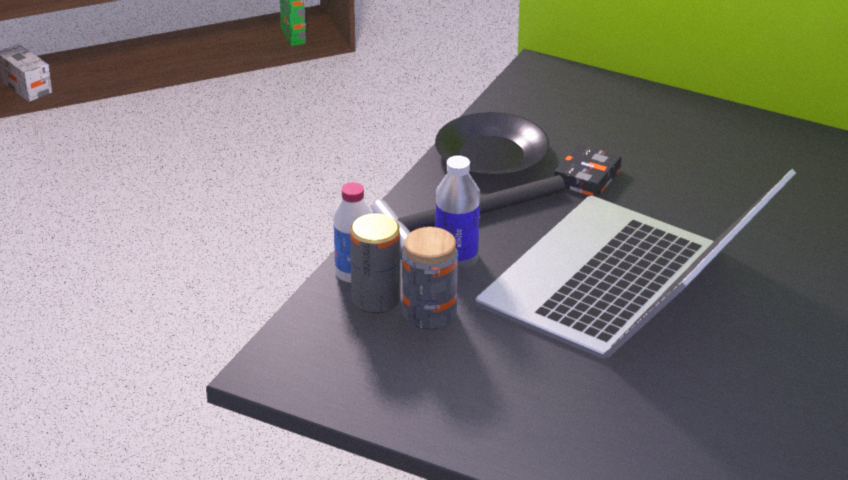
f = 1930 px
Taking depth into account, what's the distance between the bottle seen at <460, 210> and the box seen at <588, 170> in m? Approx. 0.29m.
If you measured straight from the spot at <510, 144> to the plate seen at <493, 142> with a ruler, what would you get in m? Approx. 0.03m.
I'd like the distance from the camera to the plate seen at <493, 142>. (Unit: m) Approx. 2.92m.
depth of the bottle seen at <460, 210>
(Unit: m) Approx. 2.61m.
